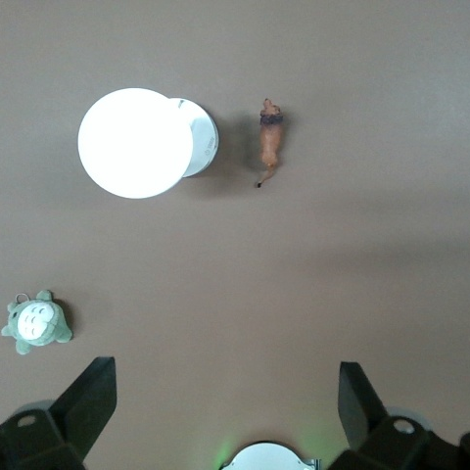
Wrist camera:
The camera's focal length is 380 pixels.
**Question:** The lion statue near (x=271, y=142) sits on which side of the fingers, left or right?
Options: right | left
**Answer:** right

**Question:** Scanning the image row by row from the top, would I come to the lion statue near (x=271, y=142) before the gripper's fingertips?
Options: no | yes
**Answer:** yes

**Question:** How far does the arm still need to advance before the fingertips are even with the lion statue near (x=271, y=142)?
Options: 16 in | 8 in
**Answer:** 16 in

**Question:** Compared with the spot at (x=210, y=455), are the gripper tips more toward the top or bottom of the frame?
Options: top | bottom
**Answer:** top

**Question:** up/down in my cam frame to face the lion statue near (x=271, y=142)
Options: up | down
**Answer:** up

